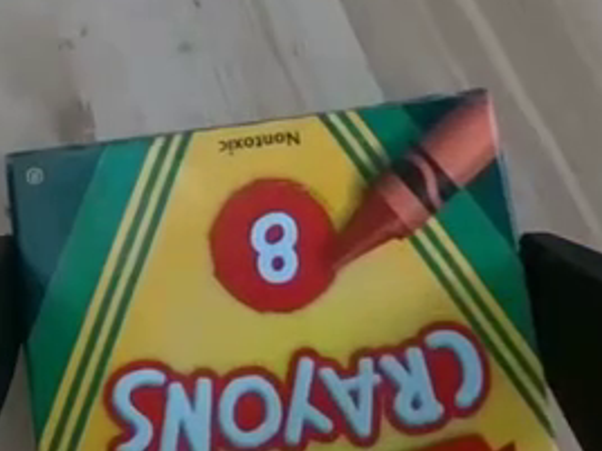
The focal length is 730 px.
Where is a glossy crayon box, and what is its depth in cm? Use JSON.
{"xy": [281, 326], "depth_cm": 8.9}
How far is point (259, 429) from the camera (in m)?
0.087
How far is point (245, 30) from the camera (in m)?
0.107
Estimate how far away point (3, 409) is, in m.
0.100
